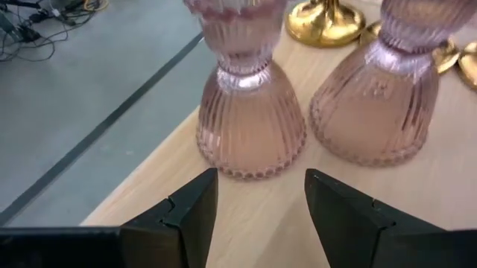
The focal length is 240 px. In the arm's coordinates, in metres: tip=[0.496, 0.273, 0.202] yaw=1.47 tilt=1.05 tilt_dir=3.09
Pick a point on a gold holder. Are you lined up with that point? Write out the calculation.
Gold holder: pixel (325, 23)
Going straight down, the gripper lands at: (263, 205)
Offset right in the image ≈ 0.059 m
Offset up in the image ≈ 0.139 m
Image right, in the arm's axes = (cos(yaw), sin(yaw)) = (cos(1.47), sin(1.47)) = (0.101, 0.995)
Image up, in the arm's axes = (-sin(yaw), cos(yaw)) = (-0.995, 0.101)
Move = offset right * image right + offset up * image up = 0.059 * (0.101, 0.995) + 0.139 * (-0.995, 0.101) = (-0.132, 0.073) m
New position = tip + move = (0.496, 0.273) + (-0.132, 0.073) = (0.364, 0.346) m
Length of the move = sqrt((-0.132)^2 + 0.073^2) = 0.151 m
Lined up (within 0.02 m)? 0.151 >= 0.02, so no
